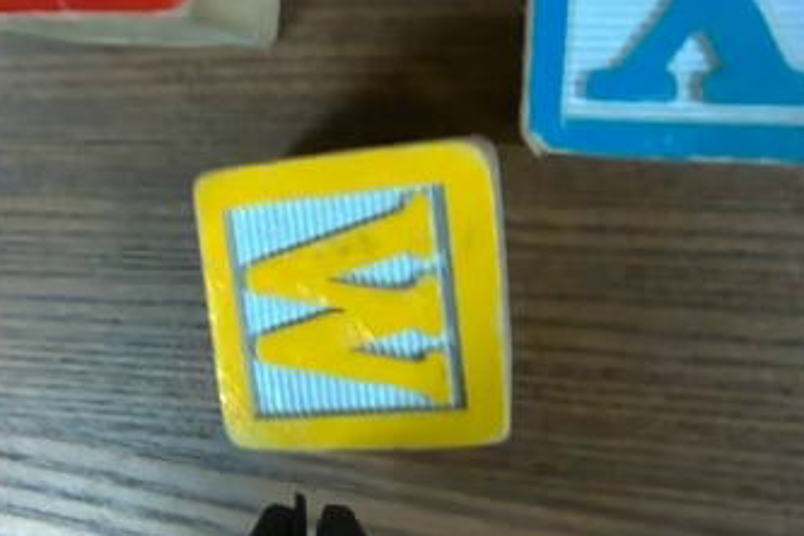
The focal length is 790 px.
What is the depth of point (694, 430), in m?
0.10
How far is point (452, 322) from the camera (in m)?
0.08
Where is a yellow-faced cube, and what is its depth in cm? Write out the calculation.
Pixel: (351, 237)
Edge pixels: (210, 318), (506, 289)
Size in the image = sqrt((506 - 210)^2 + (318 - 289)^2) = 297 px
Actual size ≈ 3.0 cm
Distance = focal length * actual size / size in the image = 790 * 3.0 / 297 = 8.0 cm
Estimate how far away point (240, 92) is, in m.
0.11
